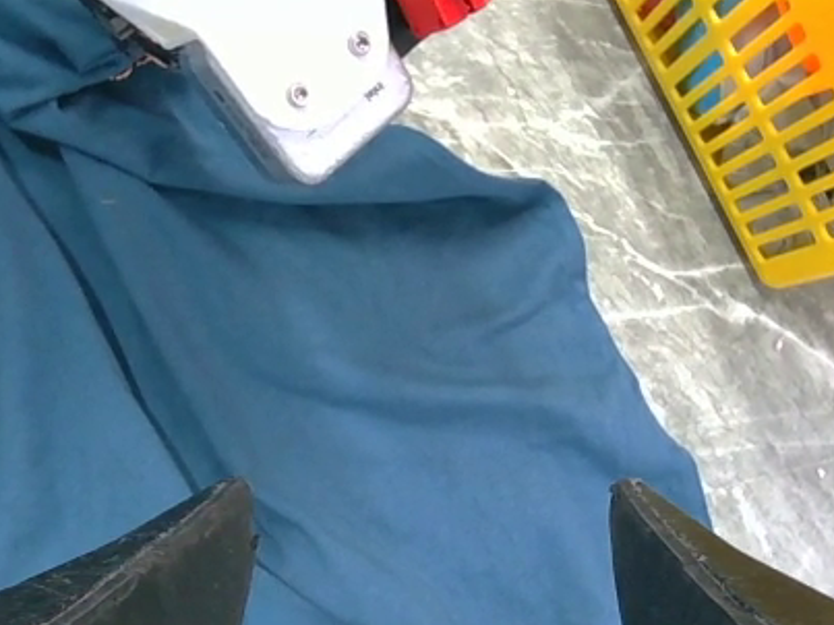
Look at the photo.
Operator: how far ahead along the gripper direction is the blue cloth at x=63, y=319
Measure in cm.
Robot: 14 cm ahead.
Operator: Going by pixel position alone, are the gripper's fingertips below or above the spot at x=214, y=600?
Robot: The gripper's fingertips appear above the spot at x=214, y=600 in the picture.
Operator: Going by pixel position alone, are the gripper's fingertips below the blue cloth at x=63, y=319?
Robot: Yes.
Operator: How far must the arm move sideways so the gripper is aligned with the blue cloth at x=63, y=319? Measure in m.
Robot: That's 0.15 m left.
